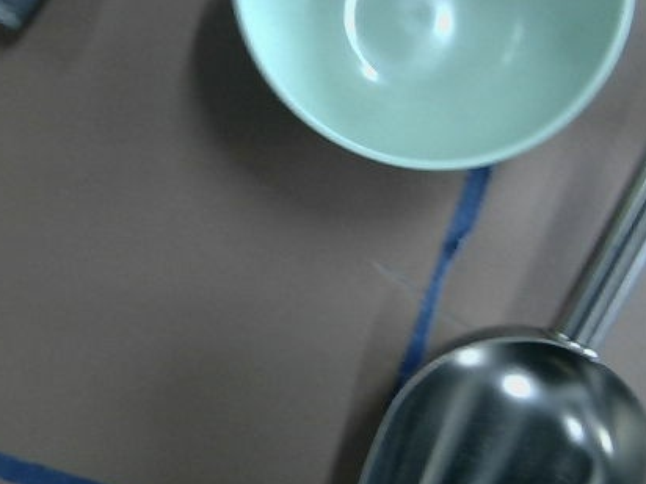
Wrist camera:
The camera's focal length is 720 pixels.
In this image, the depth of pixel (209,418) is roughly 294 mm.
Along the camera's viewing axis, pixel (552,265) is 294 mm out.
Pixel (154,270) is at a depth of 293 mm.
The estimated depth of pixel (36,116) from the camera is 290 mm.
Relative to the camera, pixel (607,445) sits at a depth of 269 mm.
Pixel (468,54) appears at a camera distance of 279 mm.
